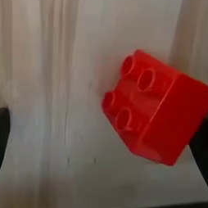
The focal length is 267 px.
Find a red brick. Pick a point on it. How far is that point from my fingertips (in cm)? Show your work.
Where the fingertips would meet: pixel (98, 119), depth ≈ 11.0 cm
Red brick: pixel (158, 117), depth ≈ 8.0 cm
Ahead = object depth - fingertip depth = 8.0 - 11.0 = -3.0 cm
Right of the fingertips ≈ 1.5 cm
Down from the fingertips ≈ -0.6 cm
Total distance = √(ahead² + right² + down²) = √((-3.0)² + 1.5² + (-0.6)²) = 3.4 cm
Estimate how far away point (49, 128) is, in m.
0.107
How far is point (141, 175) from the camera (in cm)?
12.8
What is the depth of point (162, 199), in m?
0.138
